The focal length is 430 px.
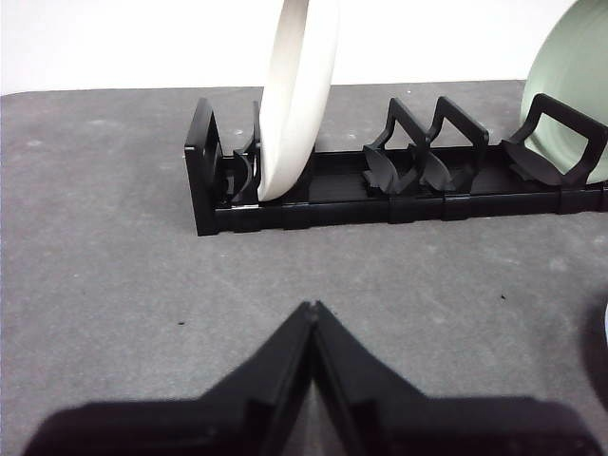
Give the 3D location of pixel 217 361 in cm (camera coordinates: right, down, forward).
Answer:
(-5.5, 7.8, 25.2)

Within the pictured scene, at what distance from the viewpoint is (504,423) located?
5.3 centimetres

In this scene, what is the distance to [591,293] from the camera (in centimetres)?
30.4

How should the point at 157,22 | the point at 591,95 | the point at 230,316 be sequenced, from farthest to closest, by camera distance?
1. the point at 157,22
2. the point at 591,95
3. the point at 230,316

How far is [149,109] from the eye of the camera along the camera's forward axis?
60.5 centimetres

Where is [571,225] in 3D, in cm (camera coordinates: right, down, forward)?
(22.4, -0.3, 37.4)

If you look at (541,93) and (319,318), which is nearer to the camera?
(319,318)

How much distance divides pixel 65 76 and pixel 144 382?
23.67 inches

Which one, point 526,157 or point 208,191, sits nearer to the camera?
point 208,191

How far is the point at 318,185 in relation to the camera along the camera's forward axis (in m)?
0.425

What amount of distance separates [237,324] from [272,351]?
18.6cm

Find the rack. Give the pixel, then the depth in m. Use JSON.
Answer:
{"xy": [400, 195], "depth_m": 0.377}

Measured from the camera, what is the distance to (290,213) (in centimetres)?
35.8

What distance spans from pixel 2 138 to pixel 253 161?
0.335m

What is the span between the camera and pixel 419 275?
12.49 inches

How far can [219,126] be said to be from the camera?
55.7cm

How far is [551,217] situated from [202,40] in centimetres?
54.1

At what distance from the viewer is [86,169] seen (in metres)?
0.451
